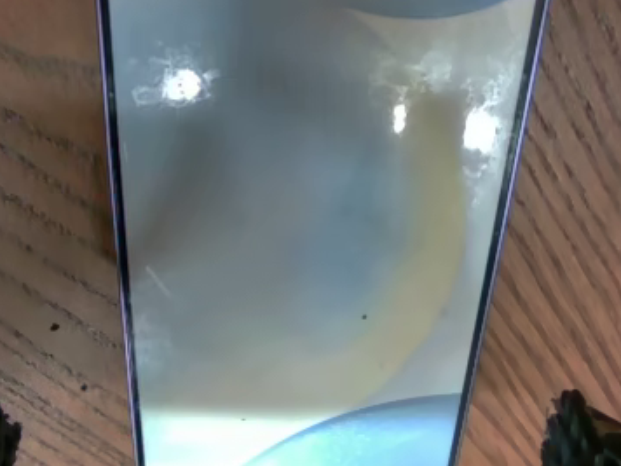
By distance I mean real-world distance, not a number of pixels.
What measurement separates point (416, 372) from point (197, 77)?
77mm

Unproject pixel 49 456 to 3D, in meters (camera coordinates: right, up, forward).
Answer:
(-0.066, -0.056, 0.139)

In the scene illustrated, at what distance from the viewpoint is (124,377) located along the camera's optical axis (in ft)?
0.434

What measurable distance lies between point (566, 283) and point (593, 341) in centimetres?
1.9

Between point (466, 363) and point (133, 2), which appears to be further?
point (466, 363)

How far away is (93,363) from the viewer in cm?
13.0

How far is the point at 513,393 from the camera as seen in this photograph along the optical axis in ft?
0.476

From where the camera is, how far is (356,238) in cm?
11.3

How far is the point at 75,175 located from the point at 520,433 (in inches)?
4.98

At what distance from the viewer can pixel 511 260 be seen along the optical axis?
0.130m

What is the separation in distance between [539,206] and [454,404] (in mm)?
48

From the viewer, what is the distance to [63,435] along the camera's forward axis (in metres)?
0.137

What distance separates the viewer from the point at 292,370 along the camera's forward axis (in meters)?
0.125

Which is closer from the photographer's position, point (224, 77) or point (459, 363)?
point (224, 77)

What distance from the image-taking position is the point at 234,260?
11.3cm

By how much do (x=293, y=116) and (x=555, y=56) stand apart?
5.4 centimetres

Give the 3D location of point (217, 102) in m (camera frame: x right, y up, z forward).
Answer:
(-0.017, 0.024, 0.101)

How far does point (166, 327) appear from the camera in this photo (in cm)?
11.8

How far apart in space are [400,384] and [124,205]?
0.233ft

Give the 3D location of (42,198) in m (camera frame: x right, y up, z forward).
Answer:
(-0.055, 0.007, 0.114)

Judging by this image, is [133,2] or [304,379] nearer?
[133,2]
